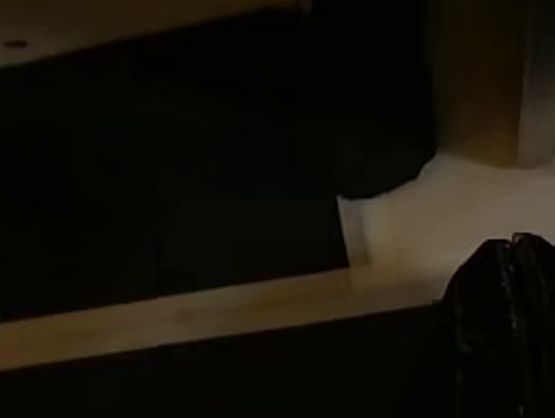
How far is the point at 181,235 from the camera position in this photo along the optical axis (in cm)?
57.6

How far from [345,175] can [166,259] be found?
0.13m

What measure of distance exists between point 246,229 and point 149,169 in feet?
0.25

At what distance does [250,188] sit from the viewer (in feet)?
1.86

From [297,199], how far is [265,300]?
6.6 cm

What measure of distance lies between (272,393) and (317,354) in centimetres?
3.7

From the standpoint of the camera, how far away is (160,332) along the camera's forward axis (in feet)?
1.89

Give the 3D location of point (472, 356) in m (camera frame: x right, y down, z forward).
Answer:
(0.019, 0.015, 0.085)

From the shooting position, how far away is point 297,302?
55.3 centimetres

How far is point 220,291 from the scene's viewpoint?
22.31 inches

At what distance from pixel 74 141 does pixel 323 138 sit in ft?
0.55

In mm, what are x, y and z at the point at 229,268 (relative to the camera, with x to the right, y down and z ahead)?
(-29, 37, 566)

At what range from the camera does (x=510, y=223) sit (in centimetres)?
52.0

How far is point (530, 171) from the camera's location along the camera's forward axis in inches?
20.38

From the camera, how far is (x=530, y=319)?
8.4 centimetres

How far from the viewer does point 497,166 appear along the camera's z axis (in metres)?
0.52

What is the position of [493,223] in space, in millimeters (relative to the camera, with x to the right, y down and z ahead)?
(132, 9, 523)

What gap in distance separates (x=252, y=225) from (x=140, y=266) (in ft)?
0.25
